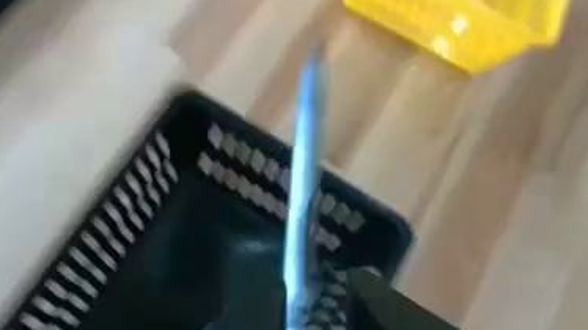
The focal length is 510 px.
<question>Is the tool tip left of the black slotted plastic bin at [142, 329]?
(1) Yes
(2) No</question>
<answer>(2) No</answer>
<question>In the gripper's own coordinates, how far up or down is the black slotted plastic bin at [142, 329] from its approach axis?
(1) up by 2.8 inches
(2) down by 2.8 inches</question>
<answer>(2) down by 2.8 inches</answer>
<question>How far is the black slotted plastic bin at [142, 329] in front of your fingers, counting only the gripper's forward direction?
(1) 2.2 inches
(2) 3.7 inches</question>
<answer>(2) 3.7 inches</answer>
